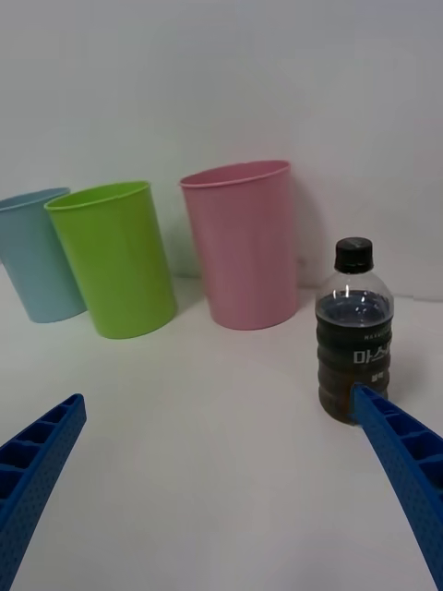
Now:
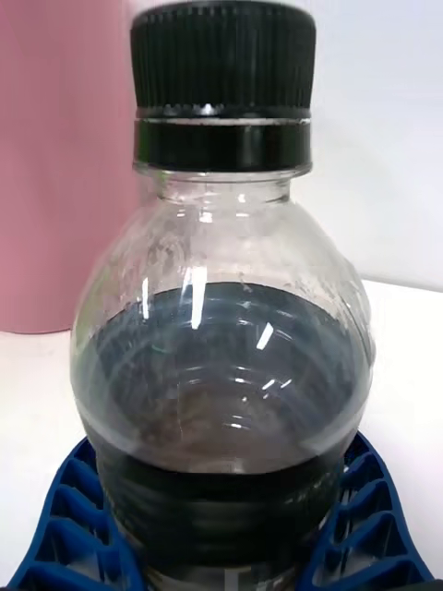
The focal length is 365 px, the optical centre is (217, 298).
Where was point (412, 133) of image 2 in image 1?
out of view
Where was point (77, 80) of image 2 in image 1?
[276, 216]
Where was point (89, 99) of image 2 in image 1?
[279, 222]
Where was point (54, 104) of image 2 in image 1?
[267, 227]
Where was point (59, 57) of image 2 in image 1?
[271, 210]
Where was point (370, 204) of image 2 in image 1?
[431, 256]
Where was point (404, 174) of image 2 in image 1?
out of view
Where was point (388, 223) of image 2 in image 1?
out of view
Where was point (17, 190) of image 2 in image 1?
[249, 262]
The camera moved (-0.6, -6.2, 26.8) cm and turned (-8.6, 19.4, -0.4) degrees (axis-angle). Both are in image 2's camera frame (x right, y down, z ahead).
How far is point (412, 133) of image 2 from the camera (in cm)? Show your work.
In image 1: out of view, so can't triangulate
Depth ≈ 25.9 cm
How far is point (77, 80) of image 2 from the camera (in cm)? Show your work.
In image 1: (276, 216)
Lens distortion: small
With the camera's turn undone = (276, 216) rotated by (8.6, -19.4, 0.4) degrees = (152, 155)
Parallax in x = 152 - 77 = 75 px
Pixels from centre = 152 - 217 = -65 px
Depth = (focal length × move right - pixels from centre × move ahead) / parallax = (365 × (-0.6) - (-65) × 26.8) / 75 = (-219 - (-1742)) / 75 = 1523 / 75 = 20.3 cm
